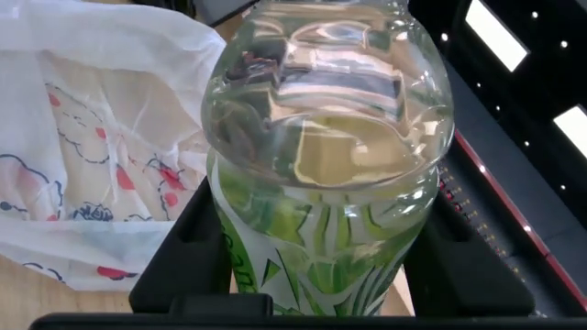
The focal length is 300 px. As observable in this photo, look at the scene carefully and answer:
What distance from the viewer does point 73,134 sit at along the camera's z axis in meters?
0.278

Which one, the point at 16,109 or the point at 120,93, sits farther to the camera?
the point at 120,93

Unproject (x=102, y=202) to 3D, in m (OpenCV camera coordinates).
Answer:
(-0.166, 0.033, 0.263)

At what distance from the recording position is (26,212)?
0.201 m

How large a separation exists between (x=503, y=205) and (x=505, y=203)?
23mm

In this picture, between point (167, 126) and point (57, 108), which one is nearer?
point (57, 108)

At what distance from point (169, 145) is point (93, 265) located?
0.220 meters

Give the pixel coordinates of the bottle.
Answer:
(331, 174)

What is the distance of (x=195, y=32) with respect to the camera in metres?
0.373

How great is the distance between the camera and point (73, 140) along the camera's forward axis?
27.5 cm

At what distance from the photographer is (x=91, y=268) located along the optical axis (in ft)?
0.670

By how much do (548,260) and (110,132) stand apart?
6.628 feet

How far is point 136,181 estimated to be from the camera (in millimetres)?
315

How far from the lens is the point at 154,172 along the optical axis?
353 mm

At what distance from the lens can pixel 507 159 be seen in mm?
1985

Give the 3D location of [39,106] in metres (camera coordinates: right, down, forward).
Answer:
(-0.216, -0.049, 0.257)

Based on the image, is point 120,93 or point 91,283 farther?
point 120,93

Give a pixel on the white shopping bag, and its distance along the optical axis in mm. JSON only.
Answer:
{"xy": [92, 137], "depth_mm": 295}

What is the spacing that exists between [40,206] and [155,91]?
23.3 centimetres
